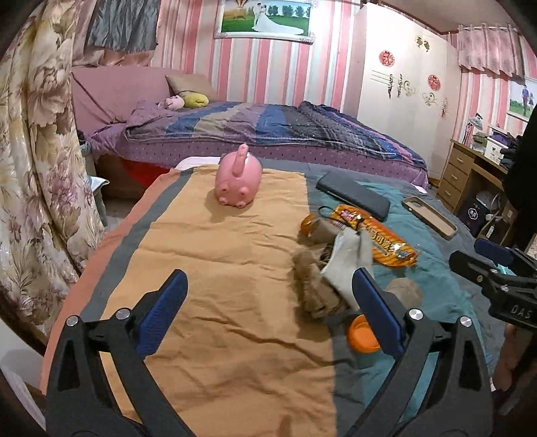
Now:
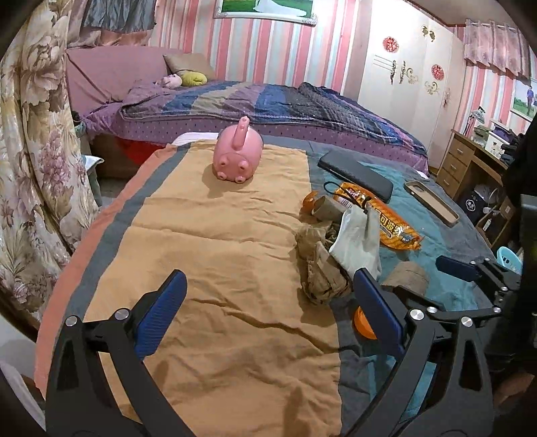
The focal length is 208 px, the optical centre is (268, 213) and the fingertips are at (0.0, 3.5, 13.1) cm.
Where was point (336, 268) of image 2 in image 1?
[329, 288]
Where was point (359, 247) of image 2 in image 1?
[351, 268]
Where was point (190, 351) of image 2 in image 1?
[193, 363]
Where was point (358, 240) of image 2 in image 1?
[350, 261]
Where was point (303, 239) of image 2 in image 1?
[299, 261]
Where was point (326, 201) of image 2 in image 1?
[321, 225]
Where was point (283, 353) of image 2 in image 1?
[280, 366]
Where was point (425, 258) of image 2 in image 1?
[422, 273]
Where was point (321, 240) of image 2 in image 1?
[316, 262]
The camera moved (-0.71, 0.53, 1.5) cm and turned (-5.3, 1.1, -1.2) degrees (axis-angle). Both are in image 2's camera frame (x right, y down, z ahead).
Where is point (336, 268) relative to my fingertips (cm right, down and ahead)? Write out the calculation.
In image 1: (329, 288)
Lens distortion: small
Corrected for the turn = (329, 288) rotated by (5.3, -1.1, 1.2) degrees = (322, 268)
Shift in x = 322 - 336 = -14 px
Pixels from centre = 322 - 268 = 54 px
Depth = (focal length * move right - pixels from centre * move ahead) / shift = (208 * (-0.71) - 54 * 1.5) / (-14) = (-147.68 - 81) / (-14) = -228.68 / (-14) = 16.3 cm
Right of the camera: about 5.7 cm
Down from the camera: about 4.6 cm
From the fingertips = (right, down, depth) - fingertips = (5.7, 4.6, 16.3) - (0.0, 3.5, 13.1) = (5.7, 1.1, 3.2) cm
Between the fingers? no
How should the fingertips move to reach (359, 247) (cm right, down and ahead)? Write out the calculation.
In image 1: (351, 268)
Lens distortion: small
Corrected for the turn = (351, 268) rotated by (5.3, -1.1, 1.2) degrees = (344, 249)
Shift in x = 344 - 359 = -15 px
Pixels from centre = 344 - 268 = 76 px
Depth = (focal length * move right - pixels from centre * move ahead) / shift = (208 * (-0.71) - 76 * 1.5) / (-15) = (-147.68 - 114) / (-15) = -261.68 / (-15) = 17.4 cm
Right of the camera: about 8.3 cm
Down from the camera: about 3.1 cm
From the fingertips = (right, down, depth) - fingertips = (8.3, 3.1, 17.4) - (0.0, 3.5, 13.1) = (8.3, -0.4, 4.3) cm
Between the fingers? no
